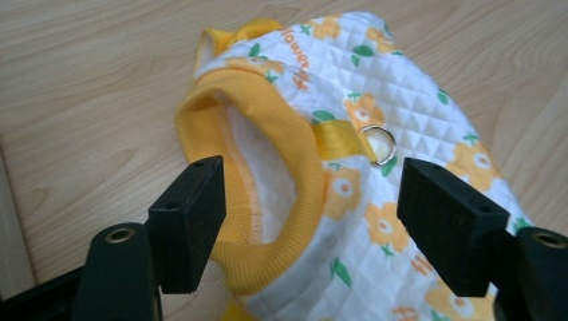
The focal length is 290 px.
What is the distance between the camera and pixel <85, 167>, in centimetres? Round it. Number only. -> 17
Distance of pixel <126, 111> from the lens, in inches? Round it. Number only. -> 7
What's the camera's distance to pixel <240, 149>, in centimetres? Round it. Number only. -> 16
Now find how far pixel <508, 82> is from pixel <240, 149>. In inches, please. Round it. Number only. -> 8
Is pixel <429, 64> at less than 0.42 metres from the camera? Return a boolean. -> true
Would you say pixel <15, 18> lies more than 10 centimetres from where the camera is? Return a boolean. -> true
